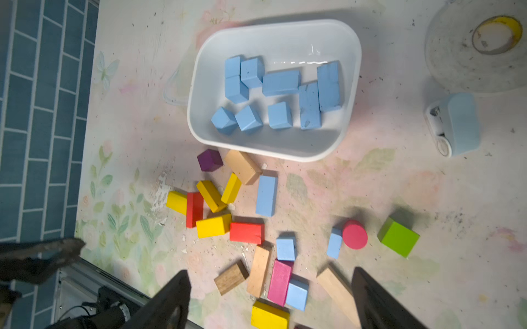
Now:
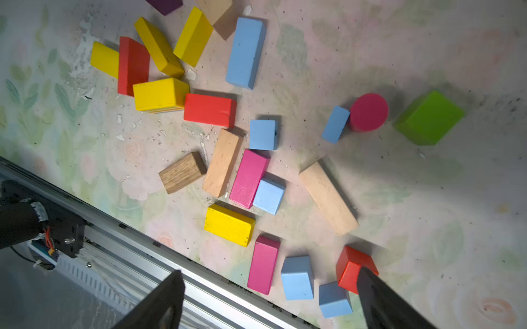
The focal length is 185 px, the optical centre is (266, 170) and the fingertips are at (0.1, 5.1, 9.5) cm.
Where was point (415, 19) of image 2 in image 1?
[373, 167]
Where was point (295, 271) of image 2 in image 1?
out of view
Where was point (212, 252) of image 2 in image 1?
out of view
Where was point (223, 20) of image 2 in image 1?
[250, 180]
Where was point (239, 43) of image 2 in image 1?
[262, 190]
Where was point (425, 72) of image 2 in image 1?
[390, 199]
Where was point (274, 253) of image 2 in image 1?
out of view
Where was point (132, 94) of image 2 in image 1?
[195, 226]
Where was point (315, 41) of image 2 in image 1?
[311, 183]
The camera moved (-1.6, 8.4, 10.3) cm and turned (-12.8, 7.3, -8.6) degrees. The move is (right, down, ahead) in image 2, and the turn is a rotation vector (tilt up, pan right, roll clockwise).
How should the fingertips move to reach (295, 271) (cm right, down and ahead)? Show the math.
Same point in image 1: out of view, so can't triangulate
Depth by eye ~ 19.7 cm
Right of the camera ~ 3.1 cm
Down from the camera ~ 10.1 cm
From the fingertips = (right, down, depth) - fingertips = (3.1, 10.1, 19.7) - (0.1, 5.1, 9.5) = (3.0, 5.0, 10.2) cm
Is that point where the fingertips would close? no
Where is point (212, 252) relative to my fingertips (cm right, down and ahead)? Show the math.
Same point in image 1: out of view, so can't triangulate
Depth by eye ~ 25.3 cm
Right of the camera ~ -7.4 cm
Down from the camera ~ 10.4 cm
From the fingertips = (right, down, depth) - fingertips = (-7.4, 10.4, 25.3) - (0.1, 5.1, 9.5) = (-7.5, 5.3, 15.8) cm
Is that point where the fingertips would close? no
